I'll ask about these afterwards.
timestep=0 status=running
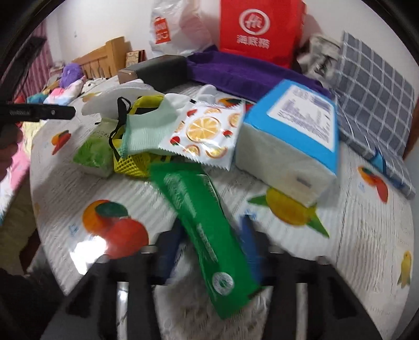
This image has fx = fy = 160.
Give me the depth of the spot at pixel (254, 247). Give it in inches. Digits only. 3.3
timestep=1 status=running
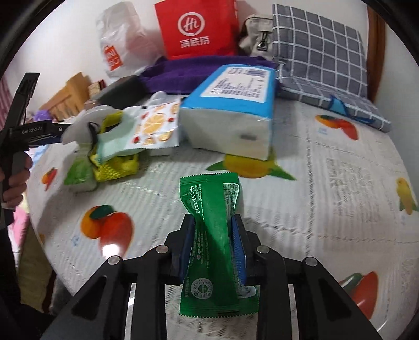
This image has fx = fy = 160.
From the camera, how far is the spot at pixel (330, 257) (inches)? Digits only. 3.6
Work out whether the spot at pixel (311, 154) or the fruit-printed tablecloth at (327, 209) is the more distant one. spot at pixel (311, 154)
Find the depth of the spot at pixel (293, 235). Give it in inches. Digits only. 4.4
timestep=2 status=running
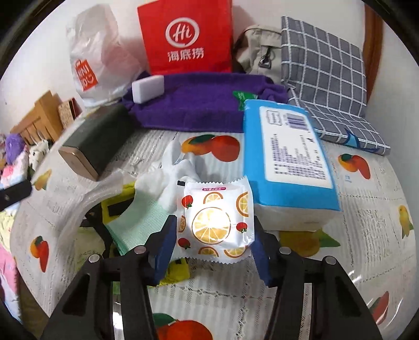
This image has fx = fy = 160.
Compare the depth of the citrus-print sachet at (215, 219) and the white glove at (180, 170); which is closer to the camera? citrus-print sachet
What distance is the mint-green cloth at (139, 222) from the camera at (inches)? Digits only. 4.9
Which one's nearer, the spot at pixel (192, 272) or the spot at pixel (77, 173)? spot at pixel (192, 272)
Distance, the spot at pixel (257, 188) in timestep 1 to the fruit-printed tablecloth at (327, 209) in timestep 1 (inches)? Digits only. 2.8
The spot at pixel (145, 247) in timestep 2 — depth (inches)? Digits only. 3.0
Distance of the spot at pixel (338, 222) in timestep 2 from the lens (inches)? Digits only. 5.7
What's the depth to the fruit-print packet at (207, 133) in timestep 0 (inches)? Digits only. 4.9
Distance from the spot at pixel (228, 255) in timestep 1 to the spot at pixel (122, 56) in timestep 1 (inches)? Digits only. 23.5
